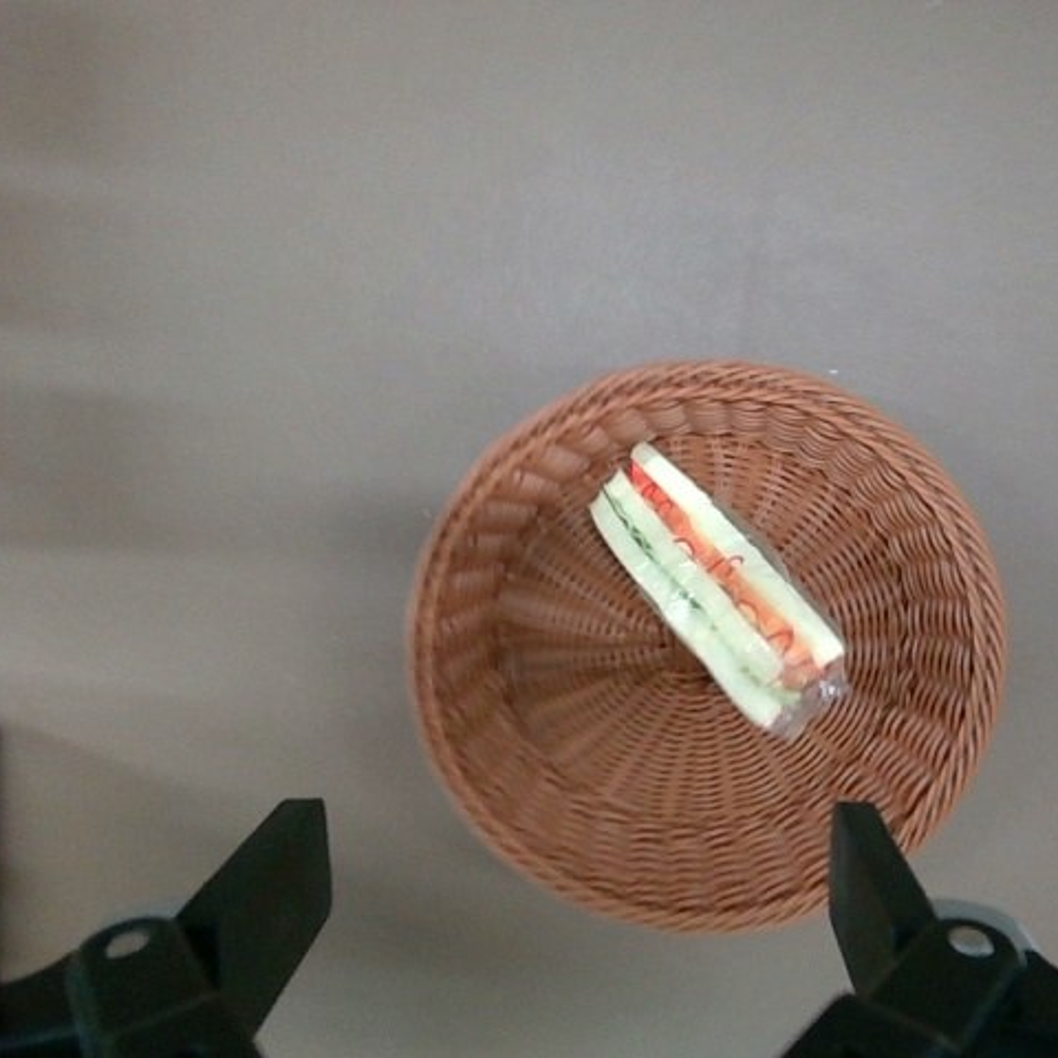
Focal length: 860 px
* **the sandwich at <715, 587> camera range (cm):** 36.9
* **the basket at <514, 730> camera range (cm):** 47.0
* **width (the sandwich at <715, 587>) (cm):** 5.3
